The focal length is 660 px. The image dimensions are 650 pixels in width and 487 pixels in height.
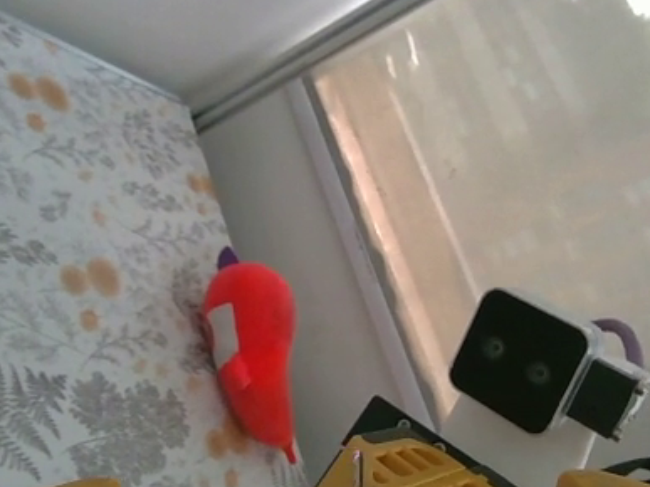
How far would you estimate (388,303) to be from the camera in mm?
906

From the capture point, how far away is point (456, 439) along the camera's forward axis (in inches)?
9.67

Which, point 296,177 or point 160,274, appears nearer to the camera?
point 160,274

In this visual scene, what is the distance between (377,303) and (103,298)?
0.404m

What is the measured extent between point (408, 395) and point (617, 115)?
0.444m

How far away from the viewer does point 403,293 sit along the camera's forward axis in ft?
2.975

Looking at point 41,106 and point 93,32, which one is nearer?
point 41,106

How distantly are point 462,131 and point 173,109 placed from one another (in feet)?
1.276

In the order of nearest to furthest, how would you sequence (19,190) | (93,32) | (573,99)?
(19,190)
(93,32)
(573,99)

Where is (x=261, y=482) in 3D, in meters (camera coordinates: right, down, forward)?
(-0.069, 0.259, 0.707)

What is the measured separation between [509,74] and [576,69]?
8.3 cm

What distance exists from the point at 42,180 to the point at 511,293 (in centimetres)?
50.4

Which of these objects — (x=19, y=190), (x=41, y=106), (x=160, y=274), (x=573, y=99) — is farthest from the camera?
(x=573, y=99)

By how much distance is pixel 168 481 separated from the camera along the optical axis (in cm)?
58.7

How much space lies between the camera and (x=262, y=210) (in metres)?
0.976

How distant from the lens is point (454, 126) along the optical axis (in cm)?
89.8

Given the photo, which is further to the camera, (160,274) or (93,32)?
(93,32)

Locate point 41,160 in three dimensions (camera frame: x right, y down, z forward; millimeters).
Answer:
(-266, -78, 620)

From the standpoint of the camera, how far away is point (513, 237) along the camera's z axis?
85.9 centimetres

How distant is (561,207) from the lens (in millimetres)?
841

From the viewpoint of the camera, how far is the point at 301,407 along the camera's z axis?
35.65 inches

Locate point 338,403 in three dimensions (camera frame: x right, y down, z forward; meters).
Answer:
(0.018, 0.219, 0.895)

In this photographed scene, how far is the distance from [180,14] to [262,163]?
25.8 cm
